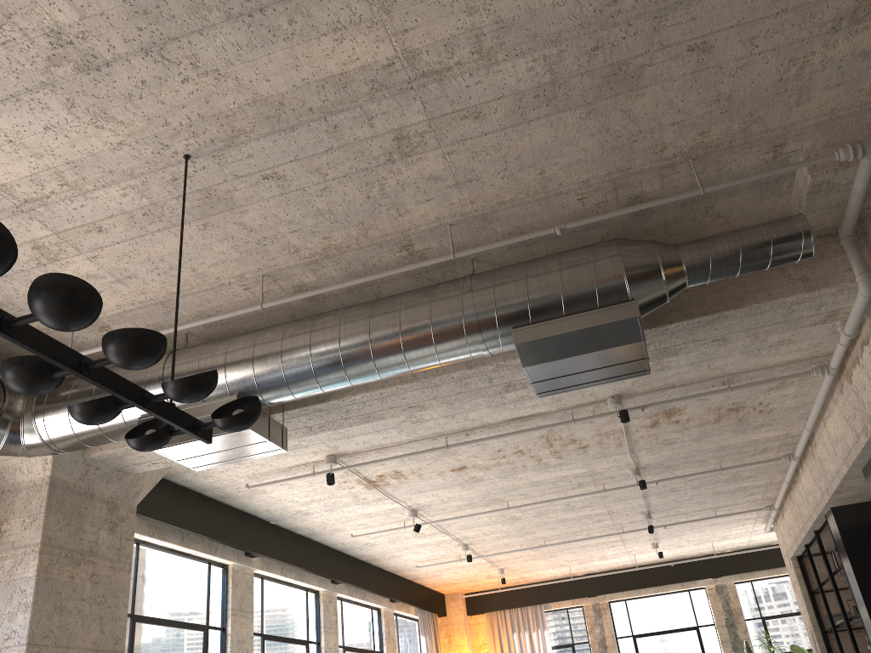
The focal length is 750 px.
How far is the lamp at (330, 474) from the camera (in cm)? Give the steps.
Opposite edges: (330, 454), (330, 486)
Actual span ~ 28.5 cm
Span in pixels = 486 - 454 = 32 px
Distance = focal length * actual span / span in pixels = 750 * 28.5 / 32 = 668.0 cm
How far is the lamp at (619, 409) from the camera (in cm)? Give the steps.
Opposite edges: (612, 396), (625, 423)
Actual span ~ 24.9 cm
Span in pixels = sqrt((625 - 612)**2 + (423 - 396)**2) = 30 px
Distance = focal length * actual span / span in pixels = 750 * 24.9 / 30 = 622.5 cm
